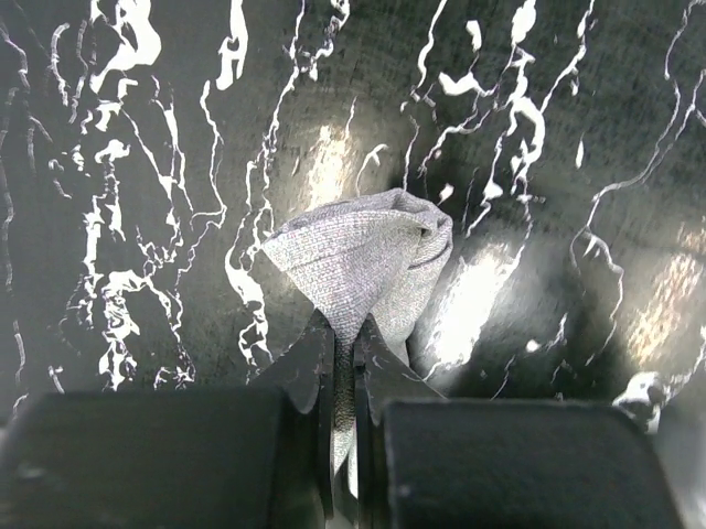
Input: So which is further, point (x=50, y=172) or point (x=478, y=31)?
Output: point (x=50, y=172)
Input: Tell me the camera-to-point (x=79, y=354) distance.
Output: 28.8 centimeters
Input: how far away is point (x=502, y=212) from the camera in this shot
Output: 20.2 centimeters
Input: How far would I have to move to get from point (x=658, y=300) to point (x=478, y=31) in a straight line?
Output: 14.7 centimeters
